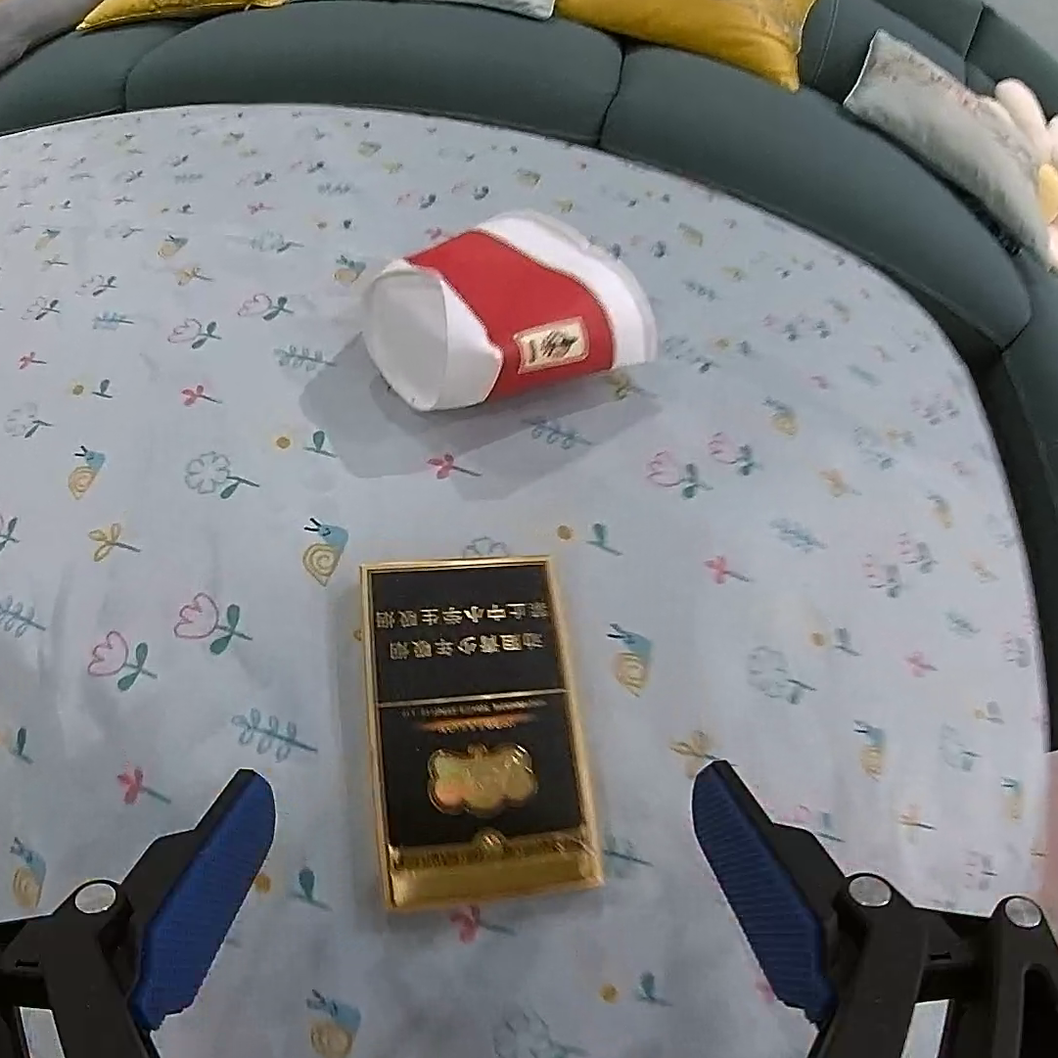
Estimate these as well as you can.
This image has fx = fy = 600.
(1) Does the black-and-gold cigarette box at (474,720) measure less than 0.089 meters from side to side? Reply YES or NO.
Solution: YES
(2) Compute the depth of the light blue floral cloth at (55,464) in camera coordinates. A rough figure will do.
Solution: The light blue floral cloth at (55,464) sits 0.17 meters from the camera.
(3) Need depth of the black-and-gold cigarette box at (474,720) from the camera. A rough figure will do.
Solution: The black-and-gold cigarette box at (474,720) appears at a camera distance of 0.15 meters.
